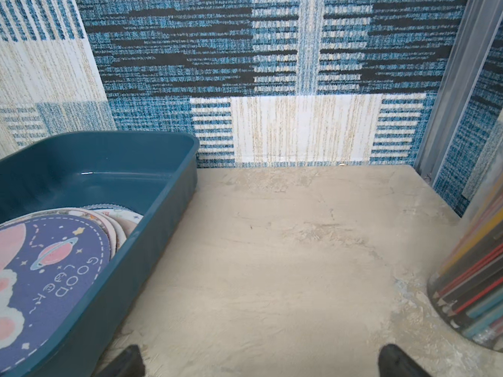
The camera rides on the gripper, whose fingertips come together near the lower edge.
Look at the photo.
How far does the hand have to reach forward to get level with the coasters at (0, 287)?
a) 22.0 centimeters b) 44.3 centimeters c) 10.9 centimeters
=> c
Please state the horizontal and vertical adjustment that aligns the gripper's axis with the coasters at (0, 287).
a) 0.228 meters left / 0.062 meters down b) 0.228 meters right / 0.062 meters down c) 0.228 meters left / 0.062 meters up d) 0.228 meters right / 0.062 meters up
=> a
